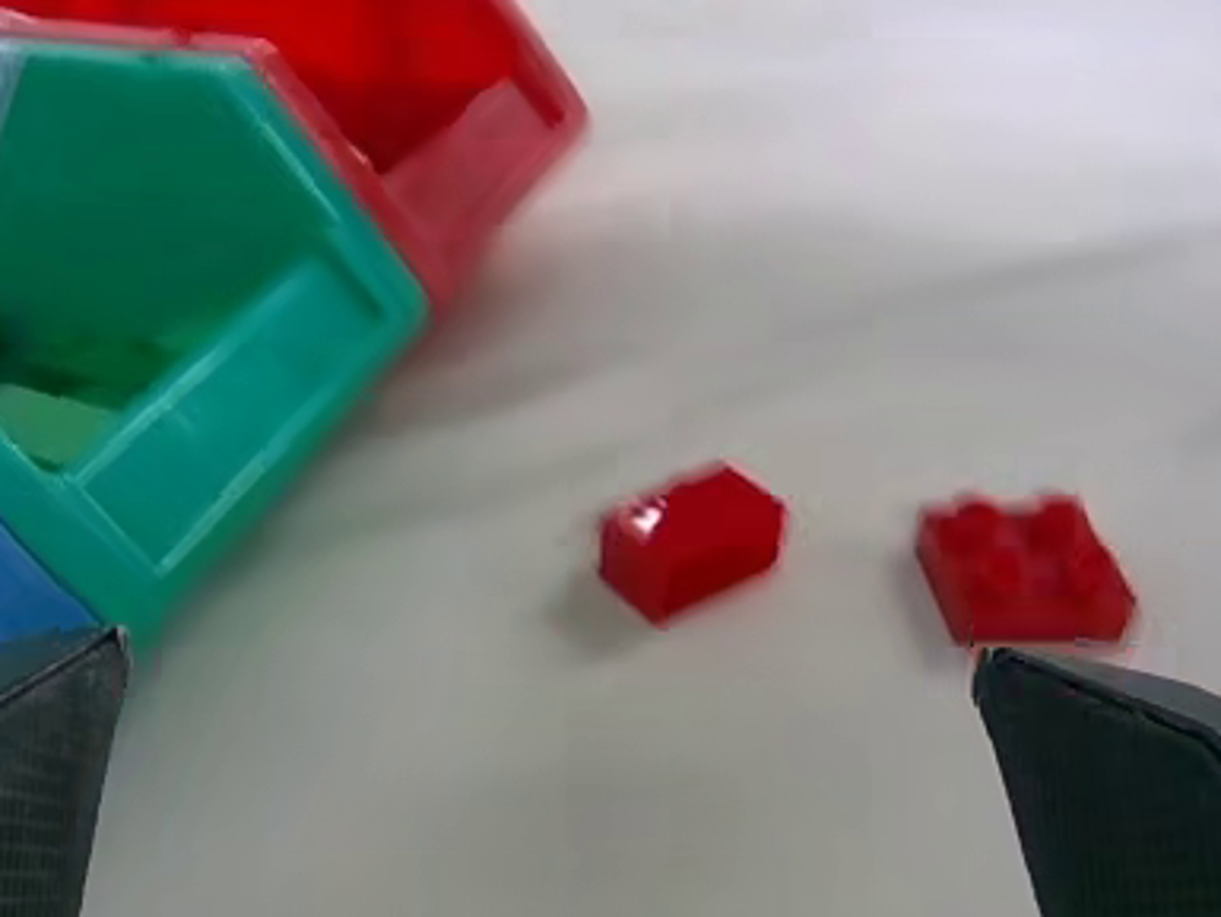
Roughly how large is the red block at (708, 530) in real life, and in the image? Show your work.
Physical size ~ 3.6 cm
Endpoints: (607, 581), (771, 499)
Size in pixels = sqrt((771 - 607)**2 + (581 - 499)**2) = 183 px
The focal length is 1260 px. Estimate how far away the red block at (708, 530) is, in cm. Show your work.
Distance = focal length * physical size / size in pixels = 1260 * 3.6 / 183 = 24.8 cm
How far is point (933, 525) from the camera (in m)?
0.241
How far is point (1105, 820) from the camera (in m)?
0.083
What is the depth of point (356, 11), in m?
0.338
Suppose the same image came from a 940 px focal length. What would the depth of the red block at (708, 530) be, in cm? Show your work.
Distance = focal length * physical size / size in pixels = 940 * 3.6 / 183 = 18.5 cm
